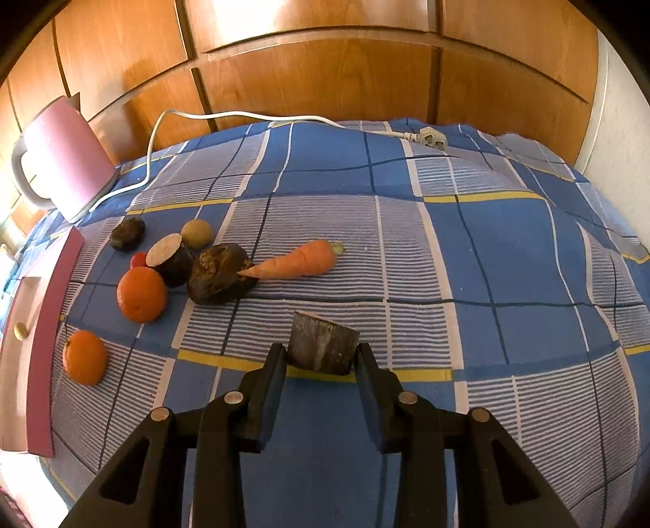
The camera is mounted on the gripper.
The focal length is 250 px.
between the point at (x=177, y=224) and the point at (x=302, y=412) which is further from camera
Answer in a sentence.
When the point at (x=177, y=224) and the point at (x=302, y=412) are compared by camera distance, the farther is the point at (x=177, y=224).
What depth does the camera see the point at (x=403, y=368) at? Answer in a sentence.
From where the picture was taken, the point at (x=403, y=368) is about 0.124 meters away.
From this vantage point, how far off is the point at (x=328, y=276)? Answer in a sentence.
The point at (x=328, y=276) lies at roughly 0.167 meters from the camera.
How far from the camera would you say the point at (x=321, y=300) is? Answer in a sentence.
As far as I can tell, the point at (x=321, y=300) is 0.155 meters from the camera.
